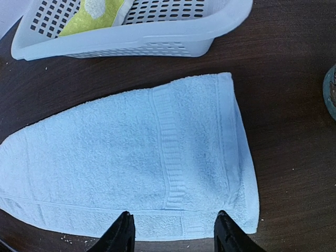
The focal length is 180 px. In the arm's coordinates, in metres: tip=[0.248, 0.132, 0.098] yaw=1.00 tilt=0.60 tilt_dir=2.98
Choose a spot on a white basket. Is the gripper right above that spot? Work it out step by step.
White basket: pixel (136, 45)
Going straight down, the gripper lands at: (195, 189)
Gap right in the picture: about -0.017 m
Gap up in the picture: about 0.103 m
Picture right, in the arm's axes = (cos(yaw), sin(yaw)) = (cos(1.00), sin(1.00)) = (0.540, 0.841)
Picture up, in the arm's axes = (-sin(yaw), cos(yaw)) = (-0.841, 0.540)
Move = gap right * picture right + gap up * picture up = -0.017 * (0.540, 0.841) + 0.103 * (-0.841, 0.540) = (-0.096, 0.041) m
New position = tip + move = (0.248, 0.132) + (-0.096, 0.041) = (0.152, 0.173) m
Length of the move = sqrt((-0.096)^2 + 0.041^2) = 0.104 m
Lined up (within 0.02 m)? 0.104 >= 0.02, so no
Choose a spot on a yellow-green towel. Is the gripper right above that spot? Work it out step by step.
Yellow-green towel: pixel (100, 13)
Going straight down, the gripper lands at: (195, 189)
Gap right in the picture: about -0.097 m
Gap up in the picture: about 0.201 m
Picture right, in the arm's axes = (cos(yaw), sin(yaw)) = (cos(1.00), sin(1.00)) = (0.540, 0.841)
Picture up, in the arm's axes = (-sin(yaw), cos(yaw)) = (-0.841, 0.540)
Move = gap right * picture right + gap up * picture up = -0.097 * (0.540, 0.841) + 0.201 * (-0.841, 0.540) = (-0.221, 0.027) m
New position = tip + move = (0.248, 0.132) + (-0.221, 0.027) = (0.027, 0.159) m
Length of the move = sqrt((-0.221)^2 + 0.027^2) = 0.223 m
Lined up (within 0.02 m)? 0.223 >= 0.02, so no
